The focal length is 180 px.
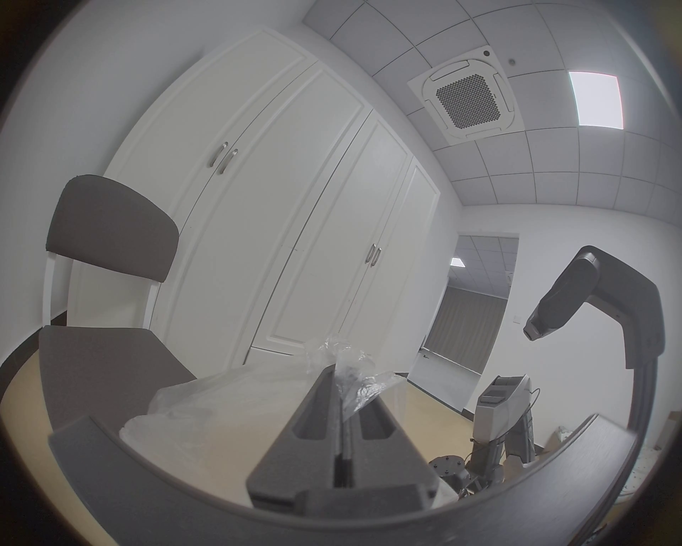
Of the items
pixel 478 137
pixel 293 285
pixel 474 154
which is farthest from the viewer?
pixel 474 154

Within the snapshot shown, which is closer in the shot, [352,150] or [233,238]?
[233,238]

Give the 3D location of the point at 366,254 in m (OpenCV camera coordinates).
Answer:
(0.133, -0.100, 0.934)

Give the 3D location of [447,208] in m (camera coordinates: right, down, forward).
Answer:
(1.546, -0.944, 2.348)

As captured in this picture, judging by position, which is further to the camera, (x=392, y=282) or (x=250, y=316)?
(x=392, y=282)

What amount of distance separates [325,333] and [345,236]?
47.8 cm

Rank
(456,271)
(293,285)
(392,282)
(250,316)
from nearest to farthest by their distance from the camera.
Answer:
1. (250,316)
2. (293,285)
3. (392,282)
4. (456,271)

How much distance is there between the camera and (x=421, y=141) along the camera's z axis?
186.2 cm

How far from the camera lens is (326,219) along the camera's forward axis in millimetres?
782

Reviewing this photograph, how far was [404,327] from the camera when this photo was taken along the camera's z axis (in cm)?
219.0

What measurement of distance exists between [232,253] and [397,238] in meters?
0.85

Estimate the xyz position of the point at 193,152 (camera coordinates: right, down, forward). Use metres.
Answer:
(-0.509, -0.418, 0.454)

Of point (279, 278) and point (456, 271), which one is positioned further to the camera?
point (456, 271)

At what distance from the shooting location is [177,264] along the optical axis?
500mm

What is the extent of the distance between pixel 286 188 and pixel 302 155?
16.4 cm

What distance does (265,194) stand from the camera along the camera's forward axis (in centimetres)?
62.7

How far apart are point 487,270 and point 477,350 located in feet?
9.36

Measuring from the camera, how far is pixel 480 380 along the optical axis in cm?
166.5

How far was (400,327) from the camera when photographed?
2.14 meters

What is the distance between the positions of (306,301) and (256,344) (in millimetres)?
280

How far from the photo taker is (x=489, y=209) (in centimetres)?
224.3

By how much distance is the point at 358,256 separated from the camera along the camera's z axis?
0.91 meters

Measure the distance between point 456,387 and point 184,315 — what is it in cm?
389.4
